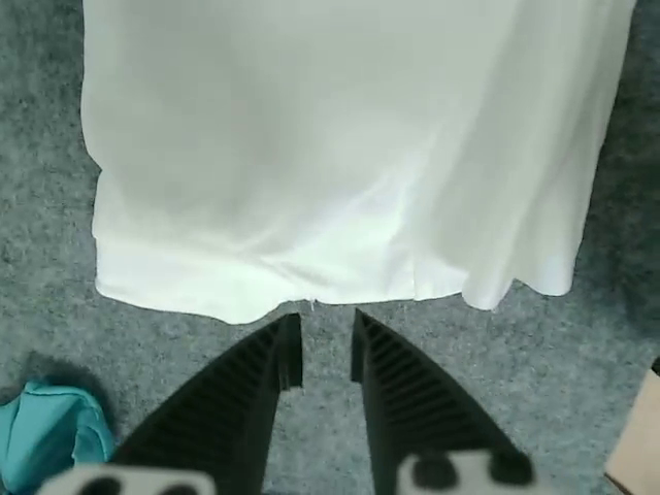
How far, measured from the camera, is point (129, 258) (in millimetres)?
186

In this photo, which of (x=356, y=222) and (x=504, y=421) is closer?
(x=356, y=222)

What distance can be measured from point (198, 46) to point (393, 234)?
9.7 centimetres

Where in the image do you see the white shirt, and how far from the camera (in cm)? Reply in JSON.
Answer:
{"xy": [340, 134], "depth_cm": 17.2}

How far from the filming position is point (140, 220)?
181mm

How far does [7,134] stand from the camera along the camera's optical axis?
17.4 centimetres

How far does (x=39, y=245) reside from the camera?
19.2 centimetres

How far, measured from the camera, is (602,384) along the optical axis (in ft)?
0.685

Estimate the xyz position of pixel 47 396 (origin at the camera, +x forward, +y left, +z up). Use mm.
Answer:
(209, 126, -67)

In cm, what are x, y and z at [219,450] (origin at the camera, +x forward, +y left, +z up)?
(8.4, 2.0, -3.6)

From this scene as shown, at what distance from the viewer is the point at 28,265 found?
0.195 meters

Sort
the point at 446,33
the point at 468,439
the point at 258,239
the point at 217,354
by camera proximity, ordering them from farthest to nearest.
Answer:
the point at 217,354 > the point at 258,239 > the point at 446,33 > the point at 468,439

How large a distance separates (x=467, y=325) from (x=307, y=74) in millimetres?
123

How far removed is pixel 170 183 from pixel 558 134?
0.474 feet

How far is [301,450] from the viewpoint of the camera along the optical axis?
0.763 ft

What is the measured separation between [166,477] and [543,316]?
173mm

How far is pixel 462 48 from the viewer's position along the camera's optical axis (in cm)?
16.2

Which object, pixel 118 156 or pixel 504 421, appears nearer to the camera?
pixel 118 156
